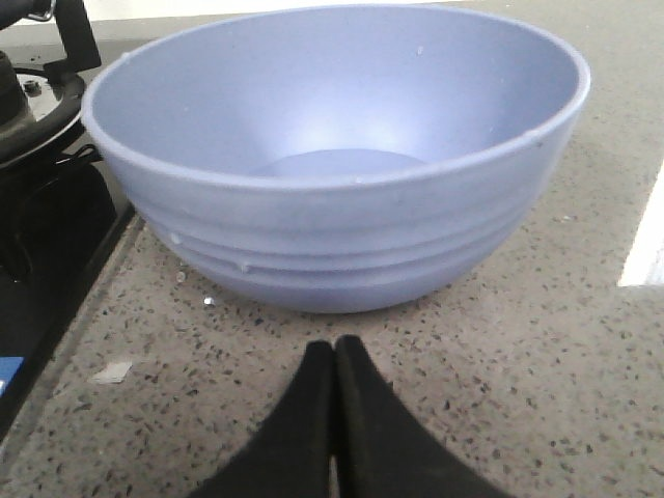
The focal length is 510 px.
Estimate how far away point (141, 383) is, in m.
0.156
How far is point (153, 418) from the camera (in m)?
0.147
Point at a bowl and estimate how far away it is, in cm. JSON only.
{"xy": [333, 160], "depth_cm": 23.7}
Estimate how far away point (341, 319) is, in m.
0.174
